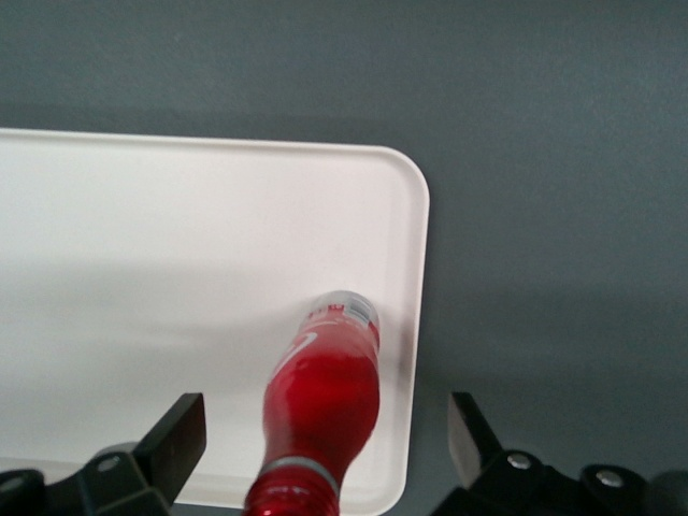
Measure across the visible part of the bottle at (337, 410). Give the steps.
True size ~ 4.7 cm
Opposite edges: (265, 397), (377, 418)
Apparent size = sqrt((377 - 265)**2 + (418 - 397)**2) = 114 px
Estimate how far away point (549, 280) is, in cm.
28.5
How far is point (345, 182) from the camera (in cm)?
27.8
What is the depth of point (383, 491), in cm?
31.0
